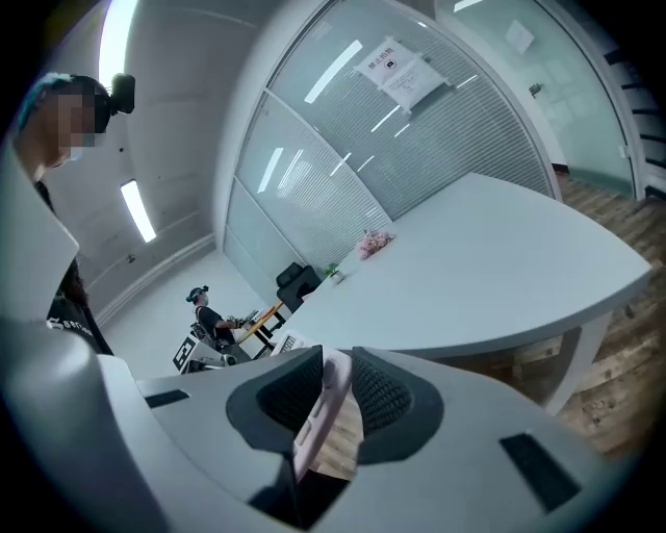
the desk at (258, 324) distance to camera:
1779 millimeters.
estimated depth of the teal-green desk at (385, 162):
Can't see any teal-green desk.
